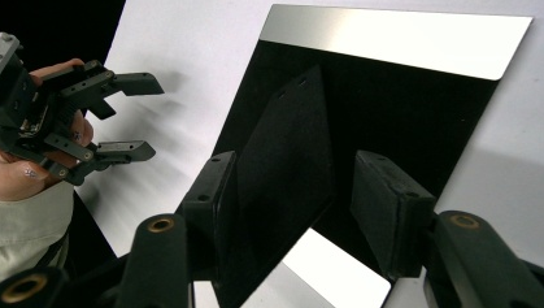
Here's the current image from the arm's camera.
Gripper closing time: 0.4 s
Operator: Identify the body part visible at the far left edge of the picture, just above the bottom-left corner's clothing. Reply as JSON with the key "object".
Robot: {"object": "hand"}
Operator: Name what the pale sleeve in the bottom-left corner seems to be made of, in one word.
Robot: Fabric
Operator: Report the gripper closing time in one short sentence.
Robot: The gripper closing time is 0.4 s.
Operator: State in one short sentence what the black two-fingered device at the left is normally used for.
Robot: It is normally used for gripping and picking up objects.
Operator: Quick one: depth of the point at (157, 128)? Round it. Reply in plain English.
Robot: The estimated depth of the point at (157, 128) from the camera is 30 cm.
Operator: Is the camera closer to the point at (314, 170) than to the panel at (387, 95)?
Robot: yep
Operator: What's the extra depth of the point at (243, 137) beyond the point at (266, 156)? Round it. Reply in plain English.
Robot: The camera's distance to the point at (243, 137) is greater than its distance to the point at (266, 156) by 8 cm.
